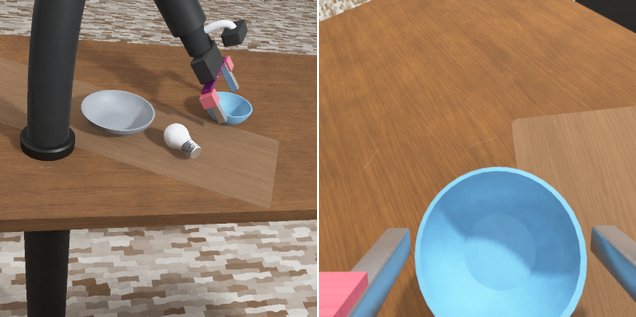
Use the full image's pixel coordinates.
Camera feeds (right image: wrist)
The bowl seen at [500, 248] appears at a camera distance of 153 mm.
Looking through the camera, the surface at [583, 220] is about 159 mm away.
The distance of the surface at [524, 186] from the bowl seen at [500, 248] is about 47 mm.
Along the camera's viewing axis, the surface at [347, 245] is 173 mm out.
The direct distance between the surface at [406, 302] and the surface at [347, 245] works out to 66 mm.
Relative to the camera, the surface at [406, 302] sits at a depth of 148 mm.
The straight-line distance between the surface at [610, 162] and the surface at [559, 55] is 139 mm.
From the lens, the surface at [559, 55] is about 247 mm away.
